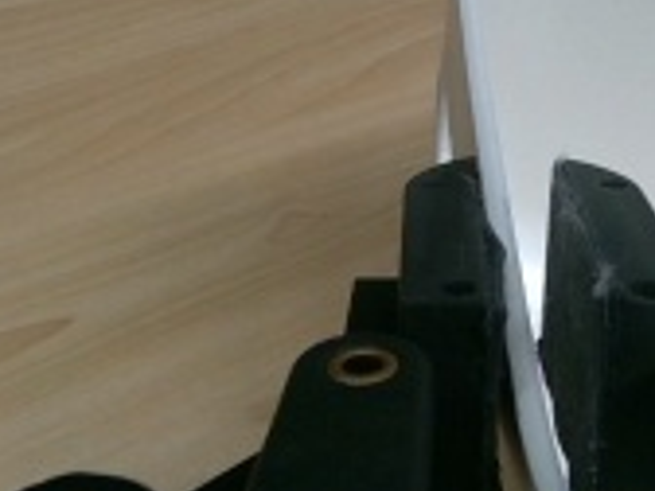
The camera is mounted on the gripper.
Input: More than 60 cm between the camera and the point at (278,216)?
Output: no
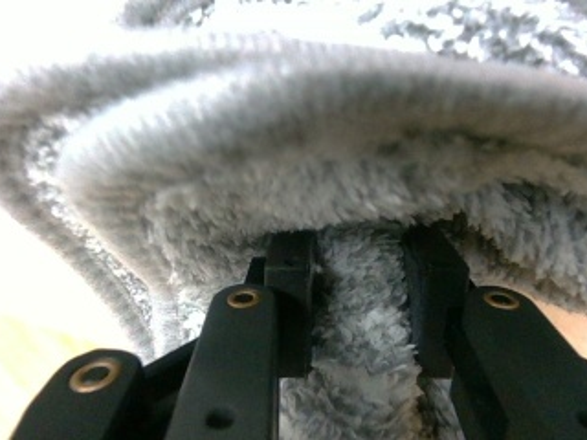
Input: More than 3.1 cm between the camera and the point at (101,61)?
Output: yes
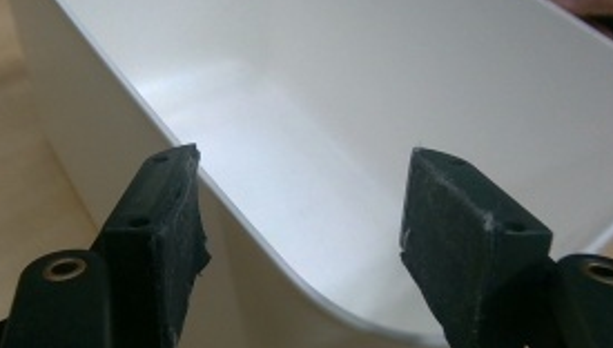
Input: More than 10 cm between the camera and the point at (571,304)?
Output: no
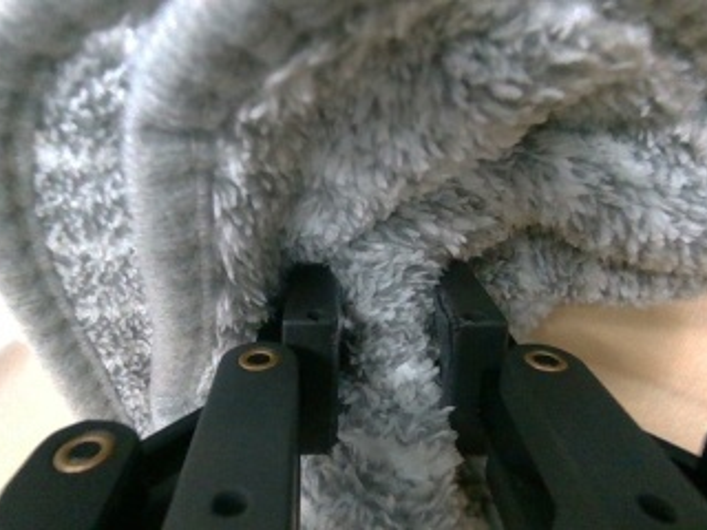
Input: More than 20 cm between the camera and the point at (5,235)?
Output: no
